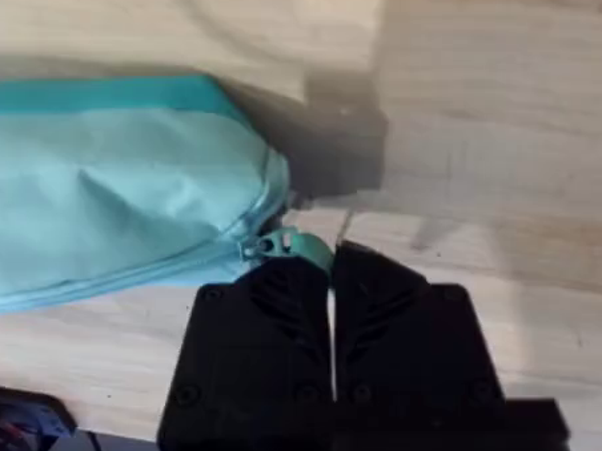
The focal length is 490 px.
**Question:** What depth would a depth sensor at the camera report for point (59, 165), in cm? Digits only.
**Answer:** 16.4

**Question:** camera distance: point (103, 361) less than point (501, 160)?
**Answer:** No.

**Question:** I'm wondering how far point (59, 165) is from point (513, 250). Use cm. Digits only.
**Answer:** 19.6

**Question:** Distance of point (513, 250) from the lens, in cm? Digits only.
**Answer:** 23.0

**Question:** Give me the range from the camera to point (139, 194). Use cm. Digits only.
**Answer:** 16.9

**Question:** Is point (305, 165) nearer than 40 cm to the camera or not?
**Answer:** Yes.

